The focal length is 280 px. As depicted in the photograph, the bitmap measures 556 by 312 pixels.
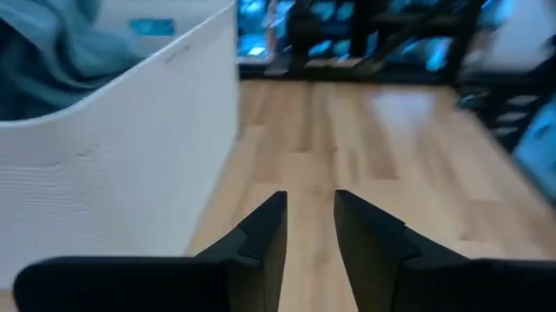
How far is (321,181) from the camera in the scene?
1.473ft

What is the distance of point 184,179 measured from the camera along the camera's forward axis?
295 millimetres

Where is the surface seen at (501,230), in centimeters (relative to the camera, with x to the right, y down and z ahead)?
(28.9, 9.3, 36.3)

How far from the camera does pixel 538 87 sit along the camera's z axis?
0.689m

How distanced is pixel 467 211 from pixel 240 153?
0.367m

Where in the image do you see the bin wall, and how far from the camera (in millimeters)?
(113,165), 174 millimeters

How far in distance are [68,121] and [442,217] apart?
1.384ft

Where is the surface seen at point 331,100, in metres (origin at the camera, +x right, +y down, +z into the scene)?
(0.125, -0.144, 0.686)

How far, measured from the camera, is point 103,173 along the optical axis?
168mm

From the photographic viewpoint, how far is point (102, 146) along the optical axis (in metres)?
0.161

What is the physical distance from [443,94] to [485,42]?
143 mm

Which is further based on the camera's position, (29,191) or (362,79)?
(362,79)

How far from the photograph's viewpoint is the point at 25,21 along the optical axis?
0.700ft

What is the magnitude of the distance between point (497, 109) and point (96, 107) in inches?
35.23

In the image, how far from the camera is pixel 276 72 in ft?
2.554

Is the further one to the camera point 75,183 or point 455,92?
point 455,92

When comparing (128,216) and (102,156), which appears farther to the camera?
(128,216)

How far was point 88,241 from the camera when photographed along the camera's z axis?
0.191 metres
